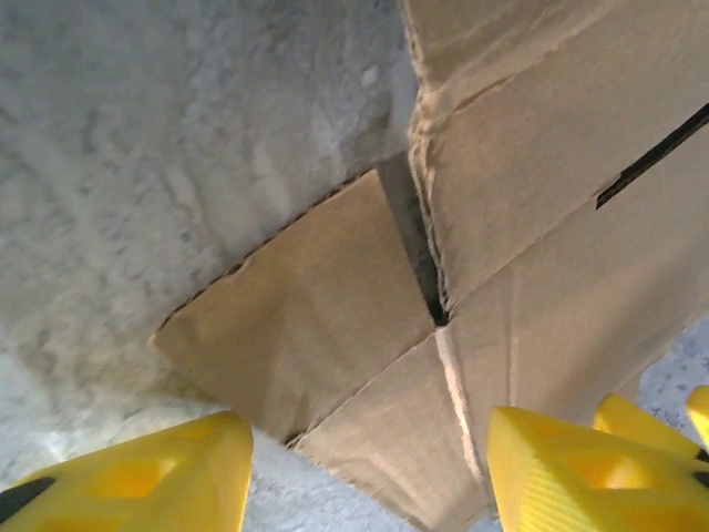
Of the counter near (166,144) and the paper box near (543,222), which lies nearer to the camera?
counter

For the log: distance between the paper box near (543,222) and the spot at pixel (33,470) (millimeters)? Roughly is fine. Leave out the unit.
116

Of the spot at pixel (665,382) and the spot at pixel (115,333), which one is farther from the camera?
spot at pixel (665,382)

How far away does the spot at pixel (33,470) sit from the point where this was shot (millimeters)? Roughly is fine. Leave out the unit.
70

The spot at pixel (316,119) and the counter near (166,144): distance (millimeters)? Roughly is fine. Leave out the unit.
20

